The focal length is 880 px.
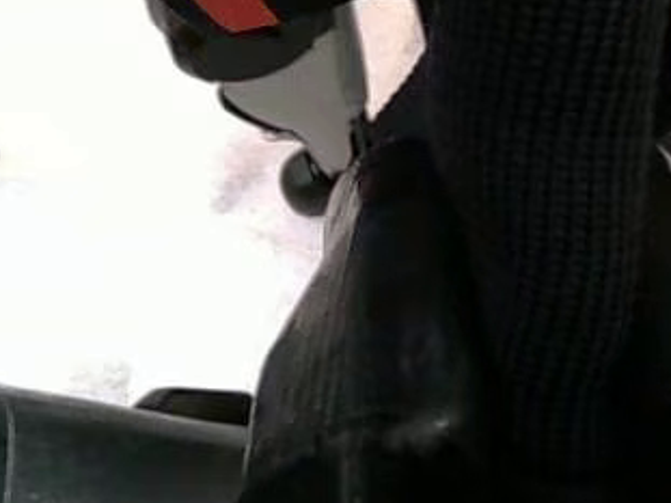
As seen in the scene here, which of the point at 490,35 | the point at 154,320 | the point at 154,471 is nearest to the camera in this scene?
the point at 490,35

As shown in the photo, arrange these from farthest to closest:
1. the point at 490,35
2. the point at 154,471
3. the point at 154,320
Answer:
the point at 154,320 → the point at 154,471 → the point at 490,35

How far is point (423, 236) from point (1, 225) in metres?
0.875

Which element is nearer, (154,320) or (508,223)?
(508,223)

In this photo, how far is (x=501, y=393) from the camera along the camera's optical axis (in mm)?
61

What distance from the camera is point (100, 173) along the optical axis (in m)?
0.858

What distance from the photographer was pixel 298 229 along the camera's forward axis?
799 millimetres

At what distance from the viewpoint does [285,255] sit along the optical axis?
2.616 feet

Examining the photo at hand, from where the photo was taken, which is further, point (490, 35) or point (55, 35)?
point (55, 35)

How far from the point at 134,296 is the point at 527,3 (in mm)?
798

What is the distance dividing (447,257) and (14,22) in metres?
0.939

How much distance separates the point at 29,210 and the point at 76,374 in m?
0.167

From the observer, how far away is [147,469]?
0.288 meters

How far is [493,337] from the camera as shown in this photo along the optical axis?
6.1 cm

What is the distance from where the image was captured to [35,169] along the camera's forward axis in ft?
2.878

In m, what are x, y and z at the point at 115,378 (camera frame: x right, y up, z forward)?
(-0.194, -0.113, 0.817)

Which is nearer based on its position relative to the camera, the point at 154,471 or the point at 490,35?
the point at 490,35

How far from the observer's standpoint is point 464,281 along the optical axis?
6.3 centimetres

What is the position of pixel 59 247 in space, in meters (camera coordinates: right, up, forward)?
(-0.256, 0.005, 0.857)

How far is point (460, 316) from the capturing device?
0.197ft

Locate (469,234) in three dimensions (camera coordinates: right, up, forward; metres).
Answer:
(0.010, 0.001, 0.062)

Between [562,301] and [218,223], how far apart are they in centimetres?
76.7
